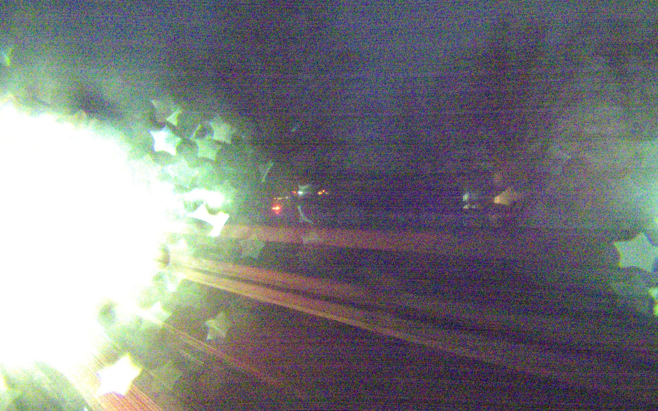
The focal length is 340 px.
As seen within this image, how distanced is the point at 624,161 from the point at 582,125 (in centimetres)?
275

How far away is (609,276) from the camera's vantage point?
6.34 feet

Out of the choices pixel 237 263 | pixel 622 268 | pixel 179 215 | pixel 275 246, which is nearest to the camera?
pixel 622 268

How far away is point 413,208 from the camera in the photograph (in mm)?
21393

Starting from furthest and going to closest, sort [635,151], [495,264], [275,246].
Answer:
[635,151], [275,246], [495,264]

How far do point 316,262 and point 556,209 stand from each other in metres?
12.7

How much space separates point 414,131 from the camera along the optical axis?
21.0 m

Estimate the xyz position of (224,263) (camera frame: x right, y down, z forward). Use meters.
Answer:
(-3.81, 2.20, 13.06)

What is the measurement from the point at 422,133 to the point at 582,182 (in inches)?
409

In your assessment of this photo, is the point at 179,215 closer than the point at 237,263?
No

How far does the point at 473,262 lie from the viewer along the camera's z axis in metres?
2.42

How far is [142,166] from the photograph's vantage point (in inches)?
1548

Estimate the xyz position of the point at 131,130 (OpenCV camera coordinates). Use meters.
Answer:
(-17.45, -6.50, 31.05)

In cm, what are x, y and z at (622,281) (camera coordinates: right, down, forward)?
(166, 42, 190)

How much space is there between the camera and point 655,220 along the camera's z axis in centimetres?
1650

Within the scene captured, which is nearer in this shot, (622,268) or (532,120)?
(622,268)

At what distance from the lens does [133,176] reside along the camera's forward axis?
3607 centimetres

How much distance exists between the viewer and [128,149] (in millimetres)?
37533

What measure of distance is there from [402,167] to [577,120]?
409 inches

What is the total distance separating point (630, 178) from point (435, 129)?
413 inches

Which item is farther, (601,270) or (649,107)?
(649,107)

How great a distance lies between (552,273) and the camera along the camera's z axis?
212cm

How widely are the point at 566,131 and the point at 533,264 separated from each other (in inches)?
843
